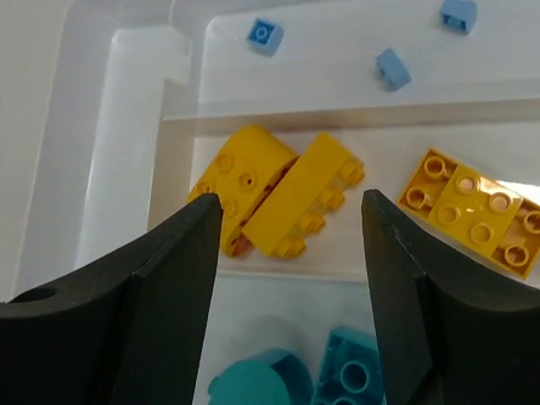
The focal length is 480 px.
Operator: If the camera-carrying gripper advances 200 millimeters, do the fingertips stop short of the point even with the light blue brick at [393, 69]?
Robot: no
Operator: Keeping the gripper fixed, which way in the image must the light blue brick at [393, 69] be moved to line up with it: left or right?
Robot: left
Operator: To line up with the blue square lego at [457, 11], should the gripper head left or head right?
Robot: right
